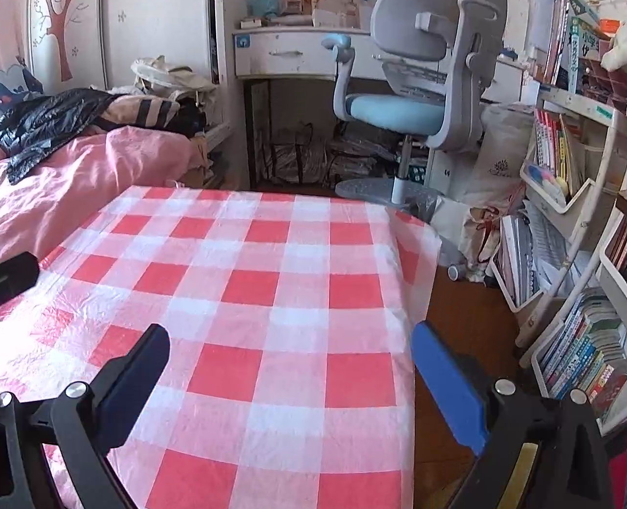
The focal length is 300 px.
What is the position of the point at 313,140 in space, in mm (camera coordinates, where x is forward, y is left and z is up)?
(1462, -7, 582)

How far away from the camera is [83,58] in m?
0.873

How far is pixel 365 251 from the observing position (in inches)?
14.48

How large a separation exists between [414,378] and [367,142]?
1403 mm

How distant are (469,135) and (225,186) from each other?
966 mm

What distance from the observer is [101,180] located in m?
0.475

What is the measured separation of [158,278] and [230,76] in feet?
3.242

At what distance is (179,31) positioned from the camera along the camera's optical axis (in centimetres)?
86.3

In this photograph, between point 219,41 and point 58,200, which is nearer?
point 58,200

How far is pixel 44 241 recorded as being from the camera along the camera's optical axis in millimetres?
331

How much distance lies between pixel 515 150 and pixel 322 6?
1.233m

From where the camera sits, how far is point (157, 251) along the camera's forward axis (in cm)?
35.8

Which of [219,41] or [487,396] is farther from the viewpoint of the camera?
[219,41]

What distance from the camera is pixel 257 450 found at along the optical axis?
176 millimetres

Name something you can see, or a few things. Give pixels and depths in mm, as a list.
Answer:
- wooden floor [455,316]: 829 mm

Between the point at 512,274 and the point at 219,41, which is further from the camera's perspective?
the point at 219,41

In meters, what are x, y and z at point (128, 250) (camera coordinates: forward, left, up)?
(0.354, 0.252, 0.003)

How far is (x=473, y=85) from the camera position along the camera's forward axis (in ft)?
1.714
